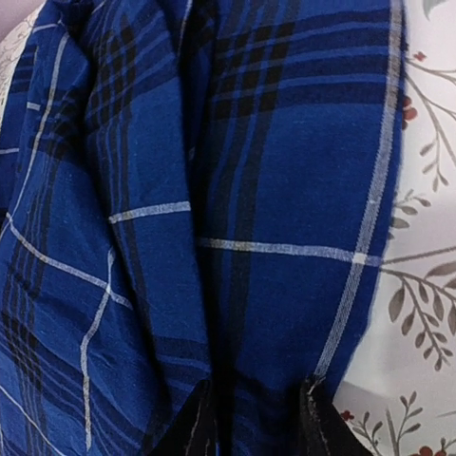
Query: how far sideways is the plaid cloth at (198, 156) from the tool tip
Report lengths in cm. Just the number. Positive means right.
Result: -2
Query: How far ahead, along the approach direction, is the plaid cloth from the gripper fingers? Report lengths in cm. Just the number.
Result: 5
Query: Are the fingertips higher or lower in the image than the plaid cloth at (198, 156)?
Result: lower
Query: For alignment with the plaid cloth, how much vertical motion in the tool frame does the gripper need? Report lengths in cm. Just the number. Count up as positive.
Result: +6
